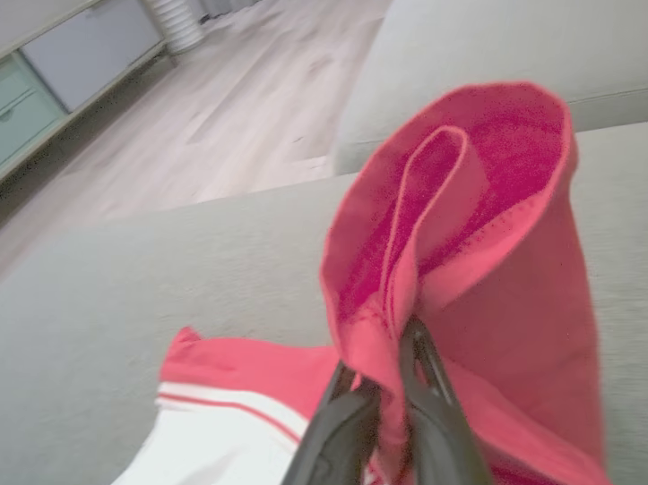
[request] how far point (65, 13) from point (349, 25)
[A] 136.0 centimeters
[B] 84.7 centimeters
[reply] [A]
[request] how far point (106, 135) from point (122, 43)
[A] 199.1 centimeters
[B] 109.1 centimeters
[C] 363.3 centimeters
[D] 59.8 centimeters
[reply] [D]
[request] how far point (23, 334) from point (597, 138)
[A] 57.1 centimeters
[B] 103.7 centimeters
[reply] [A]
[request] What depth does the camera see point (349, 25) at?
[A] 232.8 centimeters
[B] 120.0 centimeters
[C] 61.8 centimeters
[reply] [A]
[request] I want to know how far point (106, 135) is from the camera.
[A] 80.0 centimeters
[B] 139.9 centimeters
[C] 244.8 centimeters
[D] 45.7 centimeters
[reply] [C]
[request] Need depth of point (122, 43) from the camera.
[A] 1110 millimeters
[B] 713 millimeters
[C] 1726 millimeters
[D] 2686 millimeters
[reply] [D]
